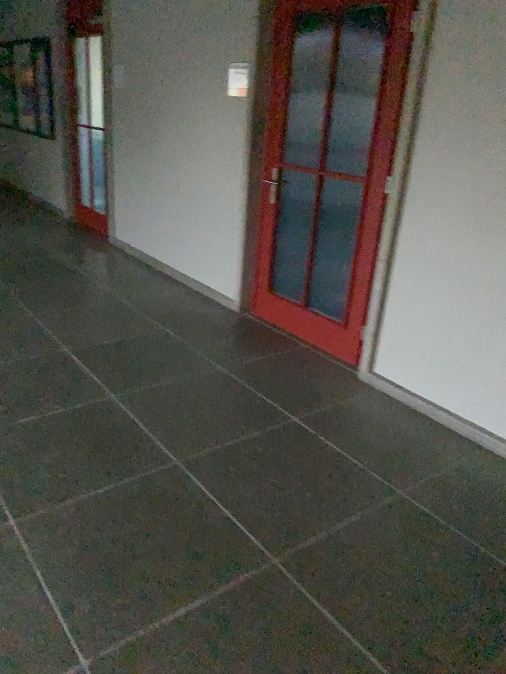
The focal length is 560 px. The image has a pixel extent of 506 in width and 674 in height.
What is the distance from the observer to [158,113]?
4719 millimetres

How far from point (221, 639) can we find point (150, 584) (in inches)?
11.9

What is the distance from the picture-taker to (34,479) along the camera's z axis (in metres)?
2.25

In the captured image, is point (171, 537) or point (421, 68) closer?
point (171, 537)

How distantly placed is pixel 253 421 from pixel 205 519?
2.43 feet

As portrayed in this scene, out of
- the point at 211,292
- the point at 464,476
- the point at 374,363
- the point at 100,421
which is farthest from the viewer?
the point at 211,292

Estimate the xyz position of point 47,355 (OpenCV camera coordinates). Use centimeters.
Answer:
(-120, 15, 329)

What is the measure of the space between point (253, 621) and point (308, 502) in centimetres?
61

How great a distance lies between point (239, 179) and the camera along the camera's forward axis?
13.1ft

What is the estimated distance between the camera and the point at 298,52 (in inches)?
171

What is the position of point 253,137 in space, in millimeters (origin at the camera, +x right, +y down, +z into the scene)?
(7, -1329, 3855)

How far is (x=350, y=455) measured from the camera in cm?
257

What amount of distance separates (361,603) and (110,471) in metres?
1.13

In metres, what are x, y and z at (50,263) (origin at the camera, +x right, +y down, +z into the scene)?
(-1.79, -0.59, 4.97)

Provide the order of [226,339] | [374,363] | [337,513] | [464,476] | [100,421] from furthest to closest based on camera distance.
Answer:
[226,339], [374,363], [100,421], [464,476], [337,513]

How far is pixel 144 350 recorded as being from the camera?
346cm

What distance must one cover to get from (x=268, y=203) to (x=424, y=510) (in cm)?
236

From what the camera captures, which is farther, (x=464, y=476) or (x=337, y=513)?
(x=464, y=476)

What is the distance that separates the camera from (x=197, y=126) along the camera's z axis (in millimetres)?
4293

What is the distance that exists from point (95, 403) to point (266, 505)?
110 centimetres

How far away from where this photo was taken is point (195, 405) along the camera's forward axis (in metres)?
2.89

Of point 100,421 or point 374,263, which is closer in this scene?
point 100,421

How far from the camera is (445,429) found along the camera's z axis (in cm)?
283
